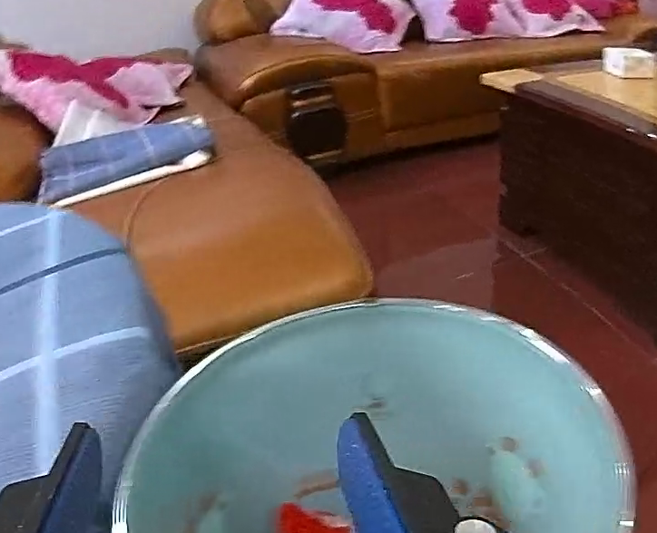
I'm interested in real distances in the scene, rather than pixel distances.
the spot at x=139, y=314 to the spot at x=544, y=81 dist:
1.34 m
3D dist the spot at x=446, y=311 to the spot at x=554, y=11:
2.51 m
the spot at x=446, y=311 or the spot at x=554, y=11 in front:
the spot at x=446, y=311
the spot at x=544, y=81 camera range:
1.34 m
